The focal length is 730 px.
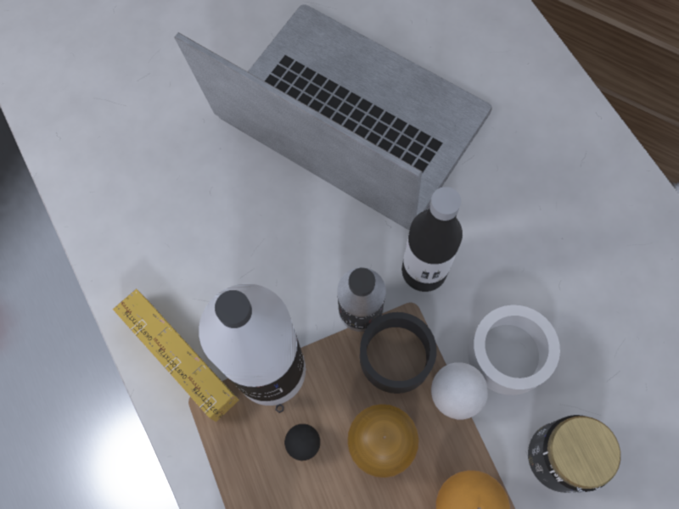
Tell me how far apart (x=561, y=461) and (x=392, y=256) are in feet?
1.080

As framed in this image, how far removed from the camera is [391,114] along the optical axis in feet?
3.314

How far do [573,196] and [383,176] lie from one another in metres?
0.305

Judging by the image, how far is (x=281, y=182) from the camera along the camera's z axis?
0.993m

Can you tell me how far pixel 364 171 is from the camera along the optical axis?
0.855 m

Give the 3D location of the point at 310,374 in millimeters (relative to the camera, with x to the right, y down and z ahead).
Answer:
(-37, 150, 907)

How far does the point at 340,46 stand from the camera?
1049 mm

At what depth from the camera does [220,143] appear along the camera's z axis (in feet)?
3.328

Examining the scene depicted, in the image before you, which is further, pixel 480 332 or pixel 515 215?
pixel 515 215

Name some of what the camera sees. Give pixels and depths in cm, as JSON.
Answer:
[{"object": "ball", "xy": [302, 442], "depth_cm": 83.9}, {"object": "jar", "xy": [574, 455], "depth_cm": 77.7}]

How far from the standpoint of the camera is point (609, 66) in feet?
4.953

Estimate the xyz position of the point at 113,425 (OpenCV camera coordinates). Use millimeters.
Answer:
(-464, 351, 1489)

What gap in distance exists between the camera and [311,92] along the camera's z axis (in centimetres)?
102.4

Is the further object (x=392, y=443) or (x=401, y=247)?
(x=401, y=247)

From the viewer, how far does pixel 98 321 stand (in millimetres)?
934

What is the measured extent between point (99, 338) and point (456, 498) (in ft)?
3.264

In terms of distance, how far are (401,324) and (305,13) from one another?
1.597 feet

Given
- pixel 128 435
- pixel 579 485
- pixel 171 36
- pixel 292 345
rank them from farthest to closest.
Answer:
pixel 128 435, pixel 171 36, pixel 579 485, pixel 292 345
